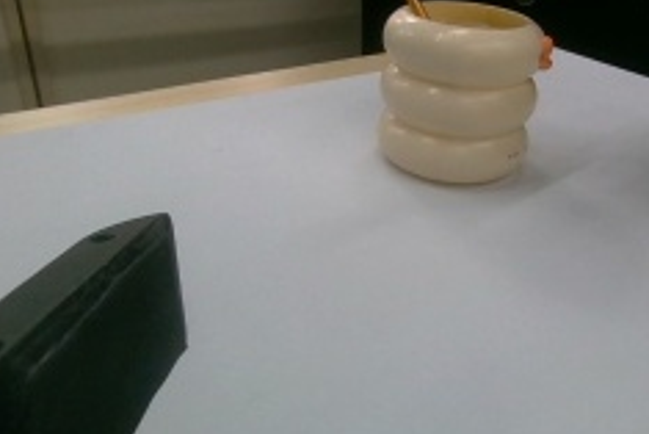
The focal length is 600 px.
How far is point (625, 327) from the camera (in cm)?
27.5
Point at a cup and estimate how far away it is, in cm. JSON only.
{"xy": [459, 92], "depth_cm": 35.5}
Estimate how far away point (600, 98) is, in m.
0.58
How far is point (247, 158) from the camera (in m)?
0.40
